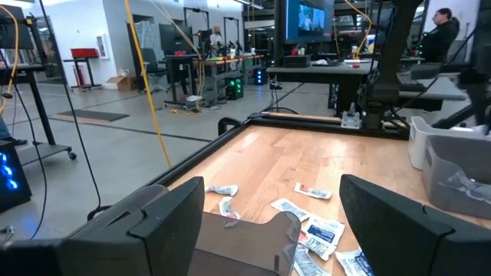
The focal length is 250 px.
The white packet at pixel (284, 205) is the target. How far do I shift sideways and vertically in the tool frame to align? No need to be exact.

Right 2 inches, then down 7 inches

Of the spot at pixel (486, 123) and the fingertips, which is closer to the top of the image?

The spot at pixel (486, 123)

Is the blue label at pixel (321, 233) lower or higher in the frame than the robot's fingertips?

Lower

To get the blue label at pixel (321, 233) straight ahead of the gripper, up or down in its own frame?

Down

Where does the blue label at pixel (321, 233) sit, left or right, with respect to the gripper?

Right

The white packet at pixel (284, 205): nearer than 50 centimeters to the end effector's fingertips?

Yes

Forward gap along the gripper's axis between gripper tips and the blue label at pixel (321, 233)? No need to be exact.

7 inches

